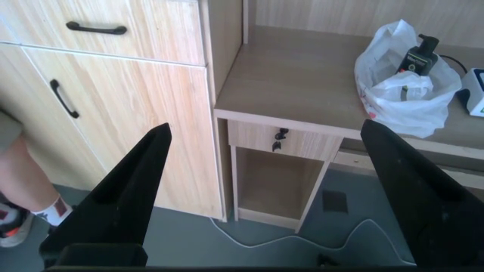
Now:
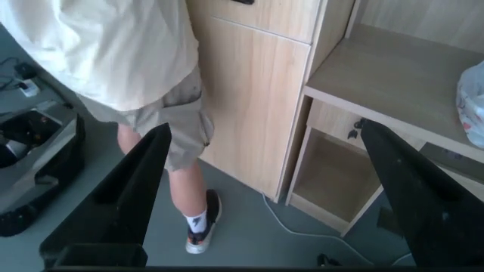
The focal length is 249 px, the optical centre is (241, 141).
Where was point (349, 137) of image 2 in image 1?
[274, 148]
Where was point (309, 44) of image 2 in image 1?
[204, 66]
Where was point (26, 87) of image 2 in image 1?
out of view
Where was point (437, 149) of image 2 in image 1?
[354, 139]
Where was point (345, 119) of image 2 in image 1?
[266, 133]
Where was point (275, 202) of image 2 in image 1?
[224, 221]
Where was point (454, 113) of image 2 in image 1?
[359, 103]
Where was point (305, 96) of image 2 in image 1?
[219, 118]
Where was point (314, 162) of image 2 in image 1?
[251, 168]
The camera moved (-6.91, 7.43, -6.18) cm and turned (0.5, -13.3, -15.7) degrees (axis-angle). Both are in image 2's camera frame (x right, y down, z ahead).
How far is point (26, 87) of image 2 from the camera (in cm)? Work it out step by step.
Match in image 1: out of view, so can't triangulate
Depth by eye ≈ 143.9 cm
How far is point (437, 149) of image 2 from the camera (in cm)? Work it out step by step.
Match in image 1: (354, 139)
Lens distortion: small
With the camera's turn undone = (354, 139) rotated by (-0.5, 13.3, 15.7) degrees = (428, 185)
Shift in y = 185 - 149 = 36 px
Pixels from centre = 185 - 141 = 44 px
Depth = (focal length × move down - pixels from centre × move ahead) / shift = (249 × 7.43 - 44 × (-6.18)) / 36 = (1850.07 - (-271.92)) / 36 = 2121.99 / 36 = 58.9 cm
